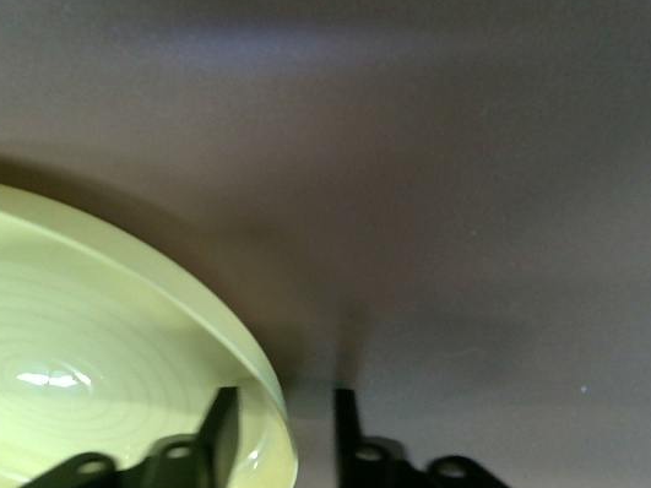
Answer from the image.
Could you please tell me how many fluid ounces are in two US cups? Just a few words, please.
16 fluid ounces
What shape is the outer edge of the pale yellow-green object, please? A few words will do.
Round and curved
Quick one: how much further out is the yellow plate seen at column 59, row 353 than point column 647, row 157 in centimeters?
5.1 centimetres
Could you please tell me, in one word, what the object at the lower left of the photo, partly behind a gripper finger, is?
Plate
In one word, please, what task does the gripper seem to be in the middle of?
Grasping
